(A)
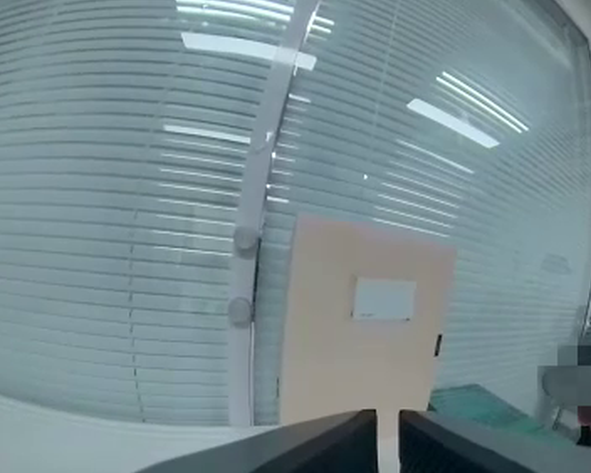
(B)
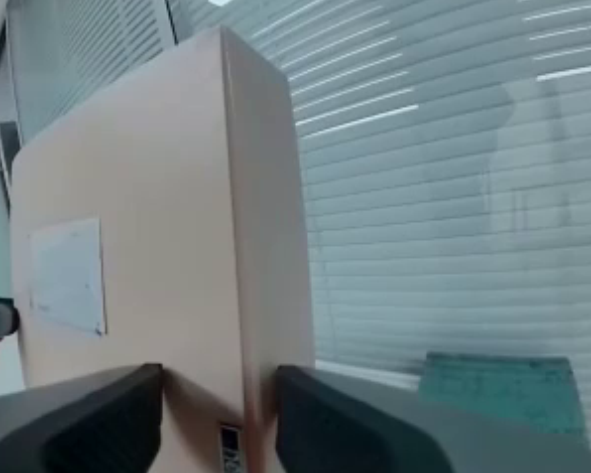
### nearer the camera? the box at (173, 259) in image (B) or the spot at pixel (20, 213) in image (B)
box at (173, 259) in image (B)

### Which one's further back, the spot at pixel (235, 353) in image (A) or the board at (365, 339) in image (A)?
spot at pixel (235, 353) in image (A)

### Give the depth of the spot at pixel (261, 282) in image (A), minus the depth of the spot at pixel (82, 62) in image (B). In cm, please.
-21.3

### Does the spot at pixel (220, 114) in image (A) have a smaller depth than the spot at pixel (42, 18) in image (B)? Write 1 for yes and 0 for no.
1

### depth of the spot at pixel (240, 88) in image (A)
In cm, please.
38.9

